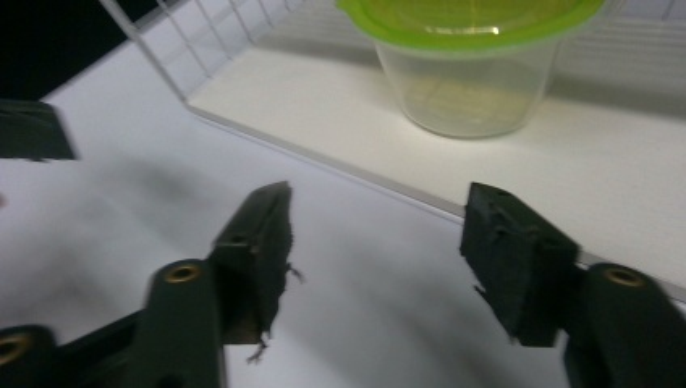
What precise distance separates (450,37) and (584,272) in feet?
0.311

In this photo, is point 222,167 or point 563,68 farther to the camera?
point 222,167

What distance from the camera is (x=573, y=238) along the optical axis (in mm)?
135

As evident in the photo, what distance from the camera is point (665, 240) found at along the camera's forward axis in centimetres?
12.6

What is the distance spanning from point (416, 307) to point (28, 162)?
0.346m

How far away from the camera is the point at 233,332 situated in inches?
2.92

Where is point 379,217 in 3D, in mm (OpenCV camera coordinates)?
(19, 12, 178)

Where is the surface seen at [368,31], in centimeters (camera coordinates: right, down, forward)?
(1.1, -6.7, 14.5)

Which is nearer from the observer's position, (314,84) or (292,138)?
(292,138)

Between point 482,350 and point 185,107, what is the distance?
0.257 metres

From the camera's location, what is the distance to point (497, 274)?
8.4cm

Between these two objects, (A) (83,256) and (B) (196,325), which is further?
(A) (83,256)

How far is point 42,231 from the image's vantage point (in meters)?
0.238

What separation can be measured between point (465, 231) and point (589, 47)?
0.162 m

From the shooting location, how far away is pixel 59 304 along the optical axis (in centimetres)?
19.5

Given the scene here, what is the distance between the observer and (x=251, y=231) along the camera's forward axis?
0.072m

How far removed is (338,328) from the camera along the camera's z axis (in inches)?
5.85

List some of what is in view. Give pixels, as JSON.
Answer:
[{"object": "tub", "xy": [471, 73]}]
